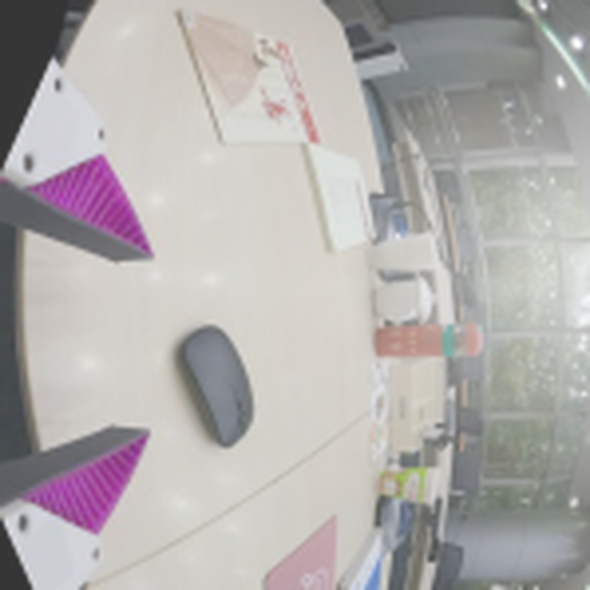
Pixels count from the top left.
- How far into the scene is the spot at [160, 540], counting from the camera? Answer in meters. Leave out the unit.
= 0.21
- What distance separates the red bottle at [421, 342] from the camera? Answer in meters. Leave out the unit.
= 0.65
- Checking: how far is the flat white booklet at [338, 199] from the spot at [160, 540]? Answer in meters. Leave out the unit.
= 0.55
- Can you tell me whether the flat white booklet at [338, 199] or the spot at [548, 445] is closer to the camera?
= flat white booklet at [338, 199]
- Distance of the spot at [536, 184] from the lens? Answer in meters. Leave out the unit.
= 4.09
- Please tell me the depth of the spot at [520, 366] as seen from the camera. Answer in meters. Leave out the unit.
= 4.48
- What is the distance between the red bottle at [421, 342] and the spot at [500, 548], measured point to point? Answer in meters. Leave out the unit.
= 4.15
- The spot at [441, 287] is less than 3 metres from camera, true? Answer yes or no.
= Yes
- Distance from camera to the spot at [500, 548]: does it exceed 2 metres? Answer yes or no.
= Yes
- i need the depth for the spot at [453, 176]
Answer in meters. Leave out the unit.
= 4.33
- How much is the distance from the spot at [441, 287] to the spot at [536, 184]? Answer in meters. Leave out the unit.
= 4.01
